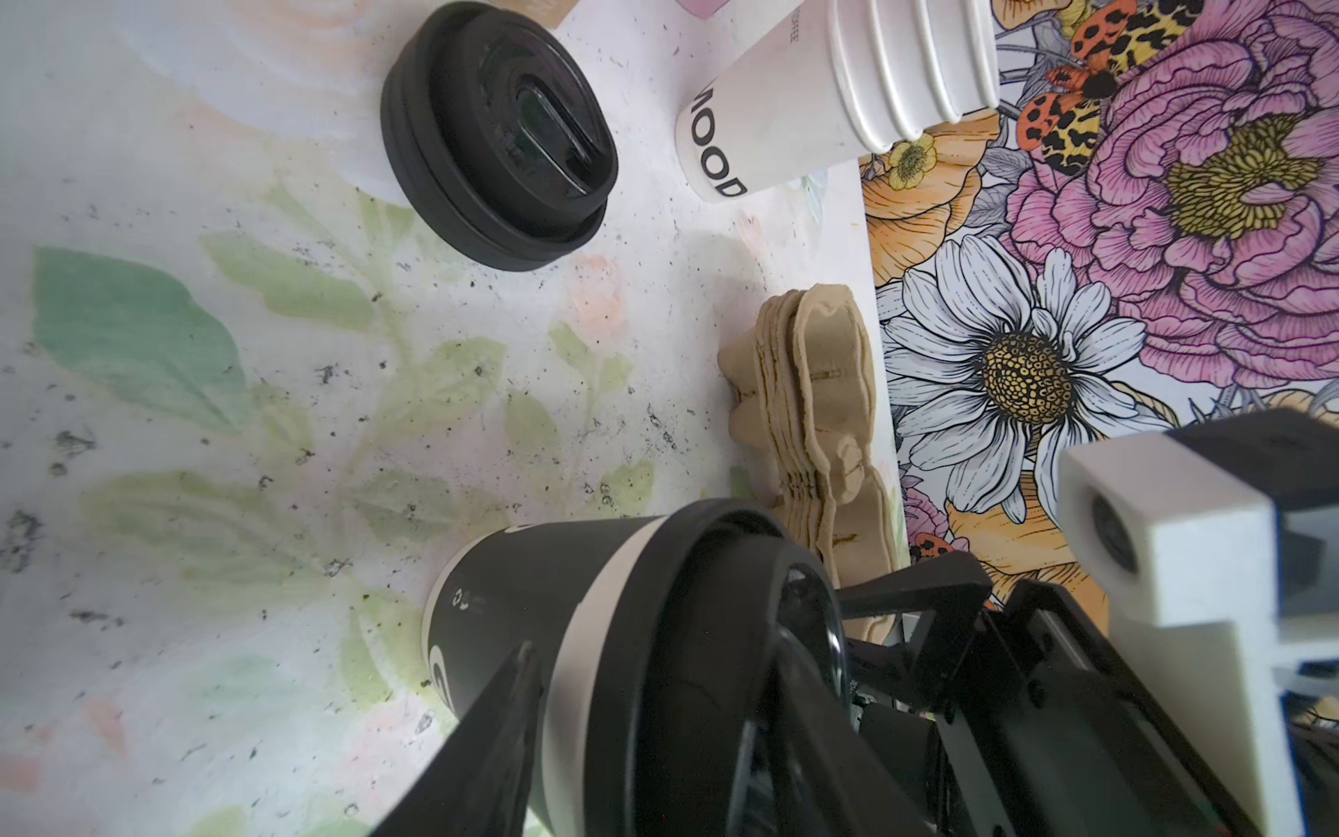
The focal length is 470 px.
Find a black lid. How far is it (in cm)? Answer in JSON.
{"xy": [495, 132], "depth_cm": 16.1}
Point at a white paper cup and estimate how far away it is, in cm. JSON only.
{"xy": [844, 82], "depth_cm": 22.5}
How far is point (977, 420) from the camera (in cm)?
59.0
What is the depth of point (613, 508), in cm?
23.6
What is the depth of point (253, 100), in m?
0.145
